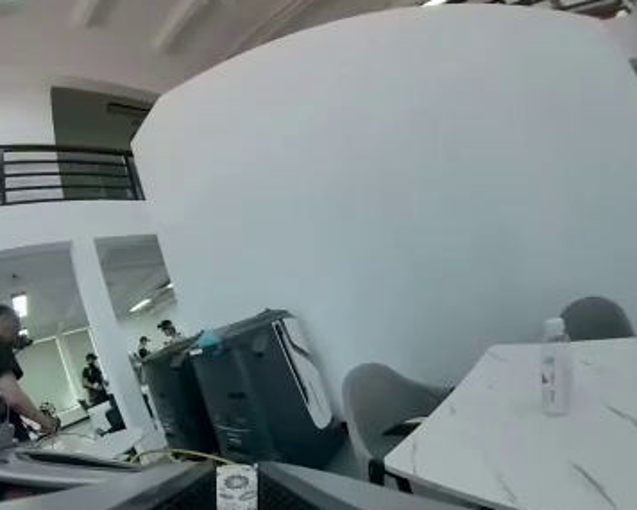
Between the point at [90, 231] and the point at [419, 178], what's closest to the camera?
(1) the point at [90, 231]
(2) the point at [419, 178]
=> 2
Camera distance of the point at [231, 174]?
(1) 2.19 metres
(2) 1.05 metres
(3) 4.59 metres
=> 1
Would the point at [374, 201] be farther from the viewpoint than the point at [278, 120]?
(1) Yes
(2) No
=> 2
